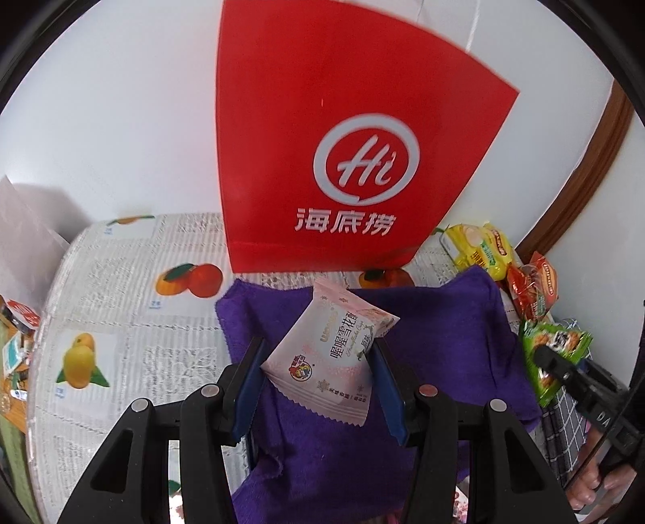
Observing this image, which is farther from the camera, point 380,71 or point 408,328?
point 408,328

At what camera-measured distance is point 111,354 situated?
0.597ft

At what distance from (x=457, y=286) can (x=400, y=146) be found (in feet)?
0.69

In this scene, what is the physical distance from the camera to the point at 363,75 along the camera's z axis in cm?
11.2

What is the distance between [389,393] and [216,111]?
7.10 inches

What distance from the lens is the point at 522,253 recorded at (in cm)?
51.0

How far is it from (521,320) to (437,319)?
20.0 centimetres

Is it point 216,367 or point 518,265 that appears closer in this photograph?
point 216,367

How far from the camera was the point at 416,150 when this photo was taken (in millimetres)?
164

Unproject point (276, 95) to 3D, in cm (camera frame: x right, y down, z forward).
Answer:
(-2.6, -11.4, 12.1)

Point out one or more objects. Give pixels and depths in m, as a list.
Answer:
- red paper bag (346, 161): 0.169 m
- purple cloth (435, 318): 0.280 m
- fruit-print tablecloth (120, 302): 0.218 m
- pale pink snack packet (329, 362): 0.105 m

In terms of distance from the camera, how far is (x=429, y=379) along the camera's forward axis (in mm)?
236

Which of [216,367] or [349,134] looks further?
[216,367]

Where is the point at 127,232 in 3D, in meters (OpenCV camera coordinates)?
(-0.276, -0.069, 0.276)

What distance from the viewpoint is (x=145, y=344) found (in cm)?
20.2

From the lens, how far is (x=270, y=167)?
6.61 inches

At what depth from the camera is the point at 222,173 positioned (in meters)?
0.17

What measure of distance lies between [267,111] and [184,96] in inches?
6.26
